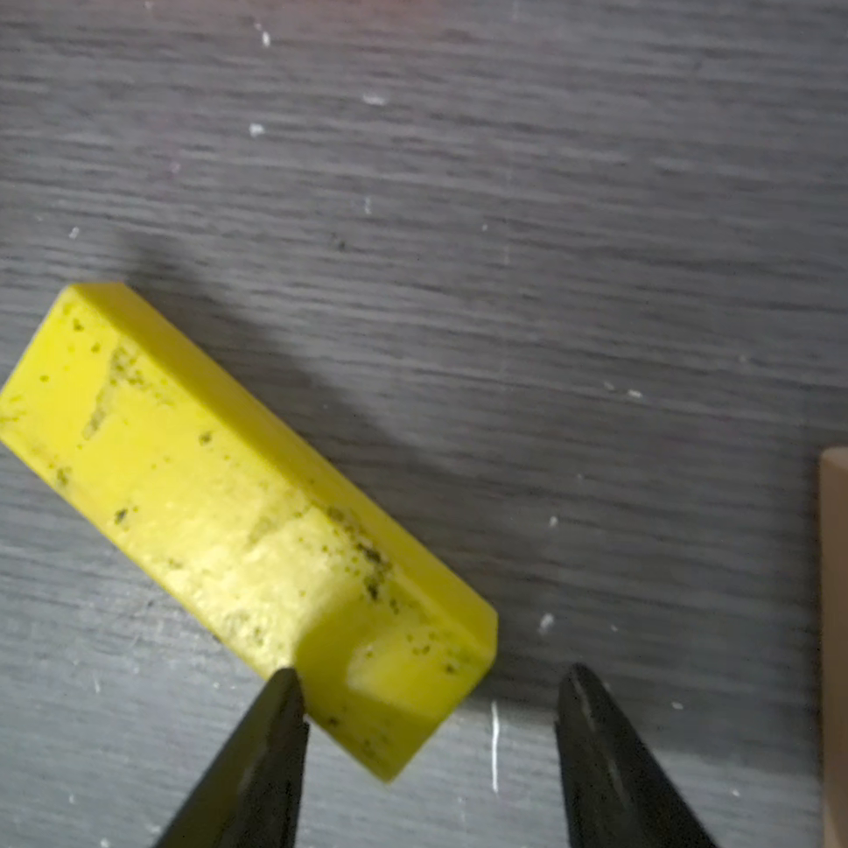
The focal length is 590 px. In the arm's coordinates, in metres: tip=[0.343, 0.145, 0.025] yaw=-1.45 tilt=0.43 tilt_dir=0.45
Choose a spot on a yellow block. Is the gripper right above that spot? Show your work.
Yellow block: pixel (121, 413)
Spot straight below the gripper: (450, 692)
Error right in the picture ≈ -0.052 m
Error up in the picture ≈ 0.042 m
Picture right, in the arm's axes = (cos(yaw), sin(yaw)) = (cos(-1.45), sin(-1.45)) = (0.121, -0.993)
Picture up, in the arm's axes = (-sin(yaw), cos(yaw)) = (0.993, 0.121)
Move = error right · picture right + error up · picture up = -0.052 · (0.121, -0.993) + 0.042 · (0.993, 0.121) = (0.035, 0.057) m
New position = tip + move = (0.343, 0.145) + (0.035, 0.057) = (0.378, 0.202) m
Length of the move = √(0.035² + 0.057²) = 0.067 m
Lined up (within 0.02 m)? 0.067 ≥ 0.02, so no
